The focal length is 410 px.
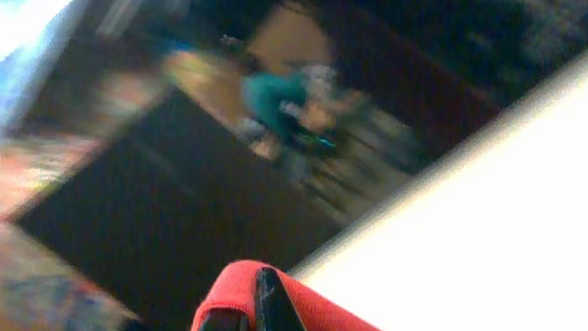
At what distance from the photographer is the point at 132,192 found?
99.7cm

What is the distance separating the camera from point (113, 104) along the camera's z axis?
320.9cm

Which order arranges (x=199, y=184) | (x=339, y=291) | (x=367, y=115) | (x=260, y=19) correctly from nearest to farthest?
1. (x=339, y=291)
2. (x=199, y=184)
3. (x=367, y=115)
4. (x=260, y=19)

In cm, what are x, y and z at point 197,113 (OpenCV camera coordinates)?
(-31.6, -17.0, 130.0)

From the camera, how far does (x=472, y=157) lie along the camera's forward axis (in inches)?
19.55

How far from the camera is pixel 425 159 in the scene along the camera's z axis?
2.27 metres

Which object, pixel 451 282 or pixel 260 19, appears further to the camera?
pixel 260 19

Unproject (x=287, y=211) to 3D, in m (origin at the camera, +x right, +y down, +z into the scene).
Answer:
(-0.022, 0.140, 1.273)

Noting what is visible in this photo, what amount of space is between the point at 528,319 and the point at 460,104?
1.73 meters

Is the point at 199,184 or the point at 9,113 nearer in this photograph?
the point at 199,184

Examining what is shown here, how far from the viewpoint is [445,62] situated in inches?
78.73

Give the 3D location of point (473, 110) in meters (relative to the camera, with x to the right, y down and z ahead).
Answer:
(0.848, -0.263, 2.003)

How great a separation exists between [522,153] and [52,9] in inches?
133.75

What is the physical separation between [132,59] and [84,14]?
508 millimetres

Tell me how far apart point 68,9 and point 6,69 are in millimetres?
657

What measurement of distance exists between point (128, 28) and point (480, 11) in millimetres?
2453

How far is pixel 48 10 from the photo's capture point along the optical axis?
2864 millimetres

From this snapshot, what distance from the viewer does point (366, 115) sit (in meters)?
2.31

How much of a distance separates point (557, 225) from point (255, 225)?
816 mm

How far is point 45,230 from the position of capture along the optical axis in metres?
0.83

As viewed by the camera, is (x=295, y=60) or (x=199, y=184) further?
(x=295, y=60)

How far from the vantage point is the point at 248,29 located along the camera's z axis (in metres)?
2.88

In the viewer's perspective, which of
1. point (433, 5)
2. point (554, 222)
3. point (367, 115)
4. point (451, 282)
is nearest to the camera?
point (554, 222)
